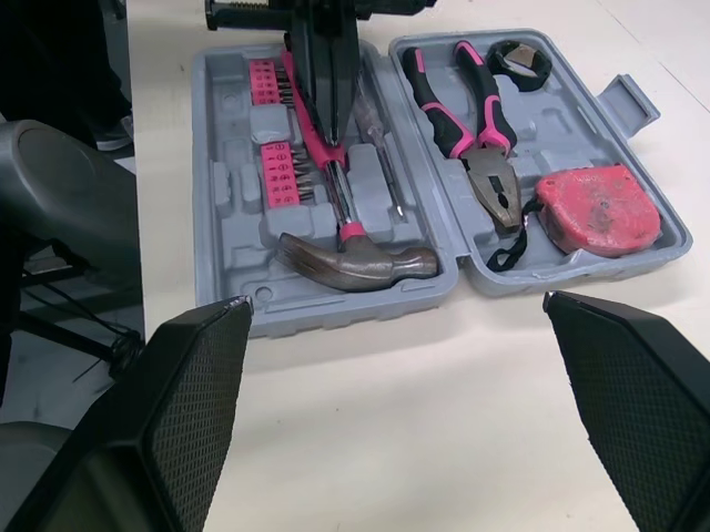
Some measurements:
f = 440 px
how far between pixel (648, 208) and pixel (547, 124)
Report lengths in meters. 0.083 meters
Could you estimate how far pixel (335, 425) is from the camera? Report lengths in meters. 0.183 meters
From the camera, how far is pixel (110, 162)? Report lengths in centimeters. 37.7 centimeters
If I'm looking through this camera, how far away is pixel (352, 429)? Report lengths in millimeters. 183 millimeters
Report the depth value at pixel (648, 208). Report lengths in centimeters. 23.0 centimeters
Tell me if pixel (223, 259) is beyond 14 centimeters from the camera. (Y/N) Y
